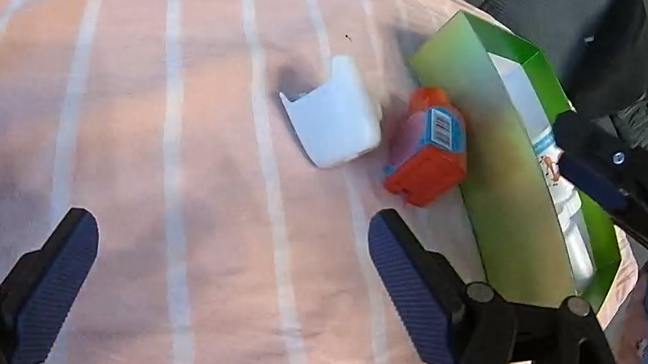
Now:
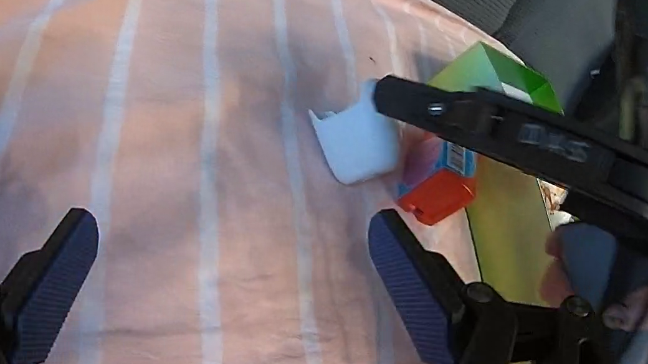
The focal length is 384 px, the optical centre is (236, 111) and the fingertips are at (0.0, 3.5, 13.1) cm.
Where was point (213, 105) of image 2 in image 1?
[177, 95]
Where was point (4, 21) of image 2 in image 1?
out of view
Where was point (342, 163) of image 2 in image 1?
[318, 146]
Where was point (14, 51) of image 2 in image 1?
out of view
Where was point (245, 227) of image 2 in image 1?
[215, 219]
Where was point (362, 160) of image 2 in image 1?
[339, 141]
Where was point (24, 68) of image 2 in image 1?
out of view
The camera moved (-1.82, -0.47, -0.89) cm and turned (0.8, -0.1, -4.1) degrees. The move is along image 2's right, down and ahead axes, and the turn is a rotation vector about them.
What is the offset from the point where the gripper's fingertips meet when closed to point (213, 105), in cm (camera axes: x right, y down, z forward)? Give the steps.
Match in image 1: (177, 95)
Lens distortion: small
With the camera's turn undone = (177, 95) rotated by (-0.8, 0.1, 4.1) degrees = (179, 96)
Disparity in x = 179 - 213 = -34 px
Pixels from centre = 179 - 236 = -57 px
Depth = (focal length · move right - pixels from centre · move ahead) / disparity = (384 · (-1.82) - (-57) · (-0.89)) / (-34) = (-698.88 - 50.73) / (-34) = -749.61 / (-34) = 22.0 cm
Right of the camera = (x - centre x) · depth / focal length = (213 - 236) · 22.0 / 384 = -1.3 cm
Down from the camera = (y - centre y) · depth / focal length = (105 - 111) · 22.0 / 384 = -0.3 cm
Offset = (right, down, depth) - fingertips = (-1.3, -0.3, 22.0) - (0.0, 3.5, 13.1) = (-1.3, -3.8, 8.9) cm
Between the fingers? no
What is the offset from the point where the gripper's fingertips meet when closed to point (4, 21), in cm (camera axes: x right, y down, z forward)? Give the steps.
Match in image 1: out of view, so can't triangulate
Depth ≈ 17.6 cm
Right of the camera ≈ -12.6 cm
Down from the camera ≈ -4.9 cm
Offset = (right, down, depth) - fingertips = (-12.6, -4.9, 17.6) - (0.0, 3.5, 13.1) = (-12.6, -8.4, 4.5) cm
Between the fingers? no
